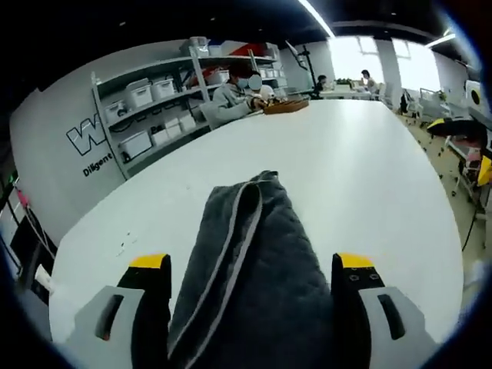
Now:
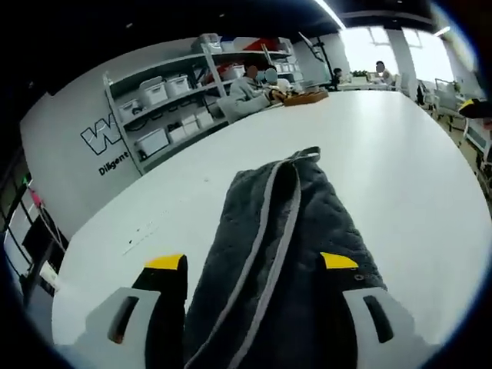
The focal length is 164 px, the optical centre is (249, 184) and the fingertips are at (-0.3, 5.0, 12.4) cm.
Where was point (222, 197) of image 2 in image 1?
[202, 206]
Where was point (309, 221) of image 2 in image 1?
[268, 228]
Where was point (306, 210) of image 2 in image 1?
[266, 220]
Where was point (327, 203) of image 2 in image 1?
[283, 215]
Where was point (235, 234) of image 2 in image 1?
[212, 237]
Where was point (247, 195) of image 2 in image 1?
[220, 208]
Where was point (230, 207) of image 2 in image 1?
[208, 214]
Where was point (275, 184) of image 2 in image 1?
[240, 201]
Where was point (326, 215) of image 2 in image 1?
[282, 224]
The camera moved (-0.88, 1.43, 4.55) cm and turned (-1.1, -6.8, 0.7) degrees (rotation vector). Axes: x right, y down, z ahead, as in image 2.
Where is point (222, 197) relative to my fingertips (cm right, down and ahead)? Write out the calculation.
Match in image 1: (202, 206)
Lens distortion: small
Without the rotation = (202, 206) rotated by (1.1, 6.8, -0.7) degrees = (223, 203)
Shift in y = 203 - 197 = 6 px, too small to triangulate
Depth ≈ 28.9 cm
Right of the camera = (x - centre x) · depth / focal length = (222 - 249) · 28.9 / 164 = -4.8 cm
Down from the camera = (y - centre y) · depth / focal length = (197 - 184) · 28.9 / 164 = 2.3 cm
Offset = (right, down, depth) - fingertips = (-4.8, 2.3, 28.9) - (-0.3, 5.0, 12.4) = (-4.5, -2.7, 16.5) cm
Between the fingers? no
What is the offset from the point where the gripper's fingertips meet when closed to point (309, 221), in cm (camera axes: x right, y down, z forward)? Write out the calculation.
Match in image 1: (268, 228)
Lens distortion: too large to triangulate
Depth ≈ 13.9 cm
Right of the camera ≈ 5.5 cm
Down from the camera ≈ 3.3 cm
Offset = (right, down, depth) - fingertips = (5.5, 3.3, 13.9) - (-0.3, 5.0, 12.4) = (5.8, -1.7, 1.5) cm
Between the fingers? no
